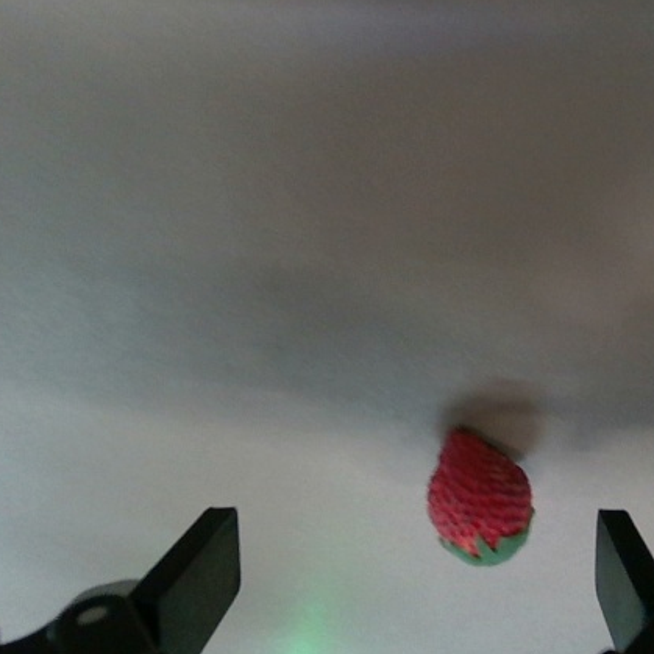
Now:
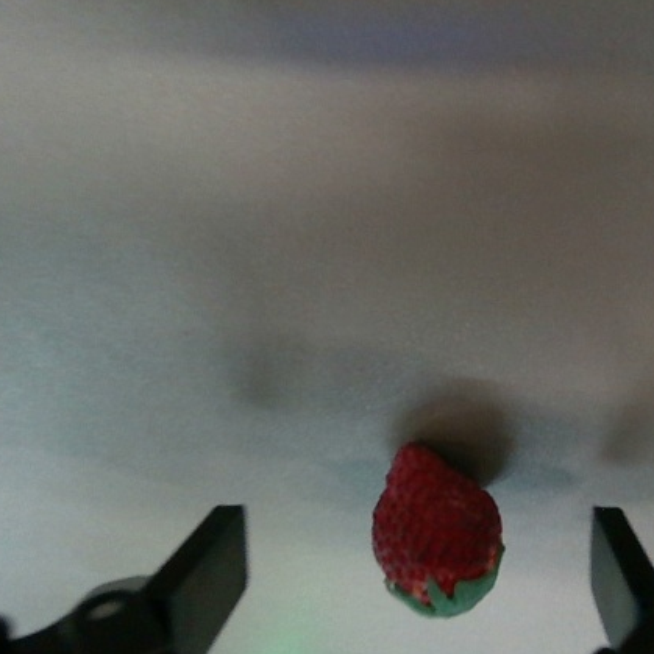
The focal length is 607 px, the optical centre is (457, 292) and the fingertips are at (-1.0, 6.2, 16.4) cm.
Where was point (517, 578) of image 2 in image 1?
[545, 532]
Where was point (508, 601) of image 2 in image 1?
[537, 551]
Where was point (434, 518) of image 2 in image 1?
[479, 489]
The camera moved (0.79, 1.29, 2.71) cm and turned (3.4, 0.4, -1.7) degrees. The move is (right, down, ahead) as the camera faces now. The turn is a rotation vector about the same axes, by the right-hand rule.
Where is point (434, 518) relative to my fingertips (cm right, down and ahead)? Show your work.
Same point in image 1: (479, 489)
Lens distortion: small
Without the rotation = (479, 489) rotated by (-3.4, -0.4, 1.7) degrees = (469, 530)
Parallax in x = 469 − 434 = 35 px
Pixels from centre = 469 − 457 = 12 px
Depth = (focal length × move right − pixels from centre × move ahead) / parallax = (607 × 0.79 − 12 × 2.71) / 35 = (479.53 − 32.52) / 35 = 447.01 / 35 = 12.8 cm
Right of the camera = (x − centre x) × depth / focal length = (434 − 457) × 12.8 / 607 = -0.5 cm
Down from the camera = (y − centre y) × depth / focal length = (518 − 292) × 12.8 / 607 = 4.8 cm
From the fingertips = (right, down, depth) − fingertips = (-0.5, 4.8, 12.8) − (-1.0, 6.2, 16.4) = (0.5, -1.4, -3.6) cm
Would closing now pinch that exact spot? maybe
